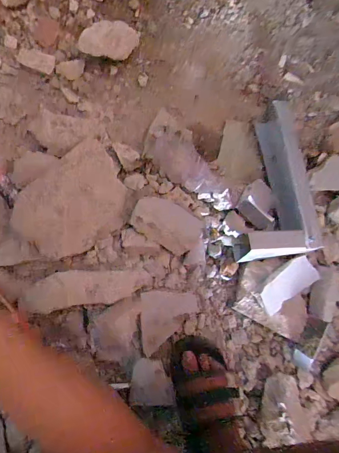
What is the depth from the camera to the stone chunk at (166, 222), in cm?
57.6
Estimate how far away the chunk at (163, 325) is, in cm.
60.5
